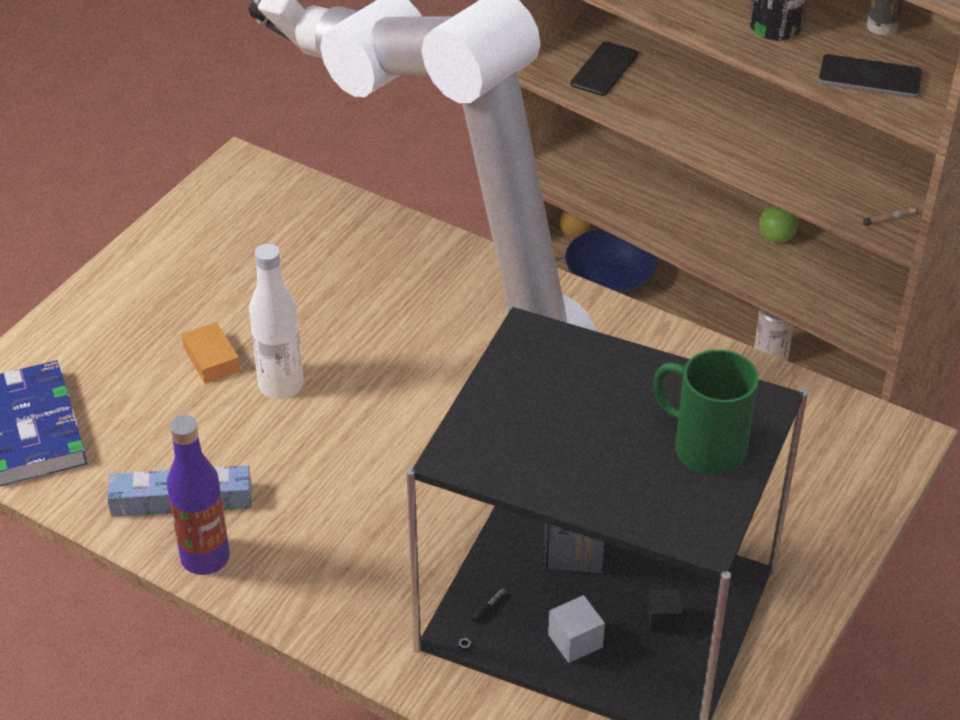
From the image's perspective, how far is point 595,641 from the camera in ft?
6.785

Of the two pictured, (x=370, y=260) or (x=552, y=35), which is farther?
(x=552, y=35)

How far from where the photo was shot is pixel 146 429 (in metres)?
2.342

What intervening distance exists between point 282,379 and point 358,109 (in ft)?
6.938

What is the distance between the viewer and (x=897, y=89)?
111.45 inches

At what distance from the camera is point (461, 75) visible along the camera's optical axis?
204.7 cm

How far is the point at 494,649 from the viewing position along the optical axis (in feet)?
6.832

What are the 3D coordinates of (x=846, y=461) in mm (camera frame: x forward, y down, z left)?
(2305, 129, -466)

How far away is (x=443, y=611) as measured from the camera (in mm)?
2121

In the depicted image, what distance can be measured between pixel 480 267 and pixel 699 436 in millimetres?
786

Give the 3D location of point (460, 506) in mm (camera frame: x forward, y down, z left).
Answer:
(2250, 182, 24)

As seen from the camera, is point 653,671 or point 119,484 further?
point 119,484

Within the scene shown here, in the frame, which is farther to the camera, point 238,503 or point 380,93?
point 380,93

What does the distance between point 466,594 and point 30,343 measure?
28.95 inches

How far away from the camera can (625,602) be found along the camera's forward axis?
2131mm

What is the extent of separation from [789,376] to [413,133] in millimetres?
2057

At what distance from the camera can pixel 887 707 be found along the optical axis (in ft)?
10.356
